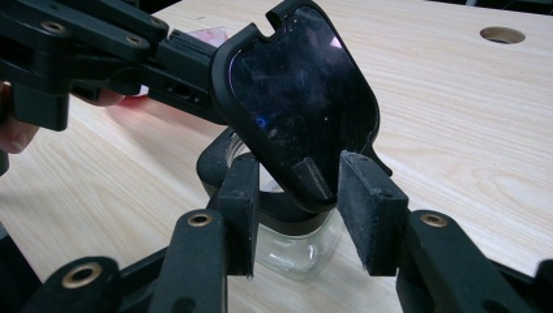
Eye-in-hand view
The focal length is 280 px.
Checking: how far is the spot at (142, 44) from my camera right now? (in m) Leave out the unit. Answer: 0.097
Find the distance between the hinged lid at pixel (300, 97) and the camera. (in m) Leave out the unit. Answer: 0.126
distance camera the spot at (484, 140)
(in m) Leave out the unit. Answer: 0.251
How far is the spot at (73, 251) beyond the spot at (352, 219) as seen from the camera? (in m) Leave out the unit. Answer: 0.128
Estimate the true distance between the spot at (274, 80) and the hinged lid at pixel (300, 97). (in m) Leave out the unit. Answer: 0.014
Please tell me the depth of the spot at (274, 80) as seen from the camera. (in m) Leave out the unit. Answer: 0.119
